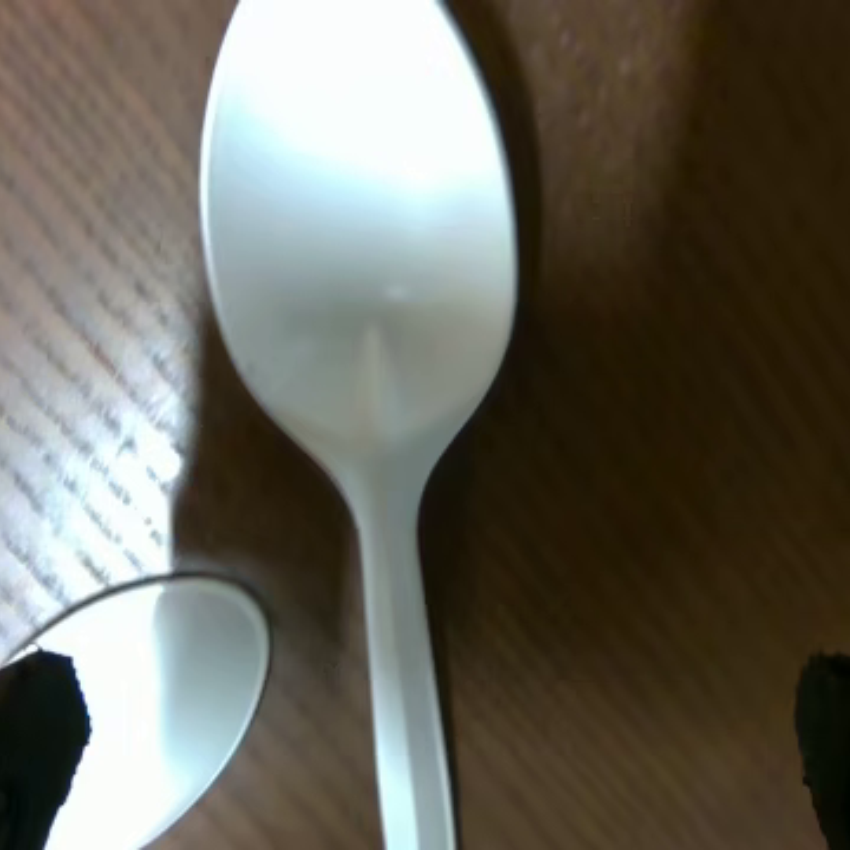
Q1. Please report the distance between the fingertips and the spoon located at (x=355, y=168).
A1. Approximately 2.6 inches.

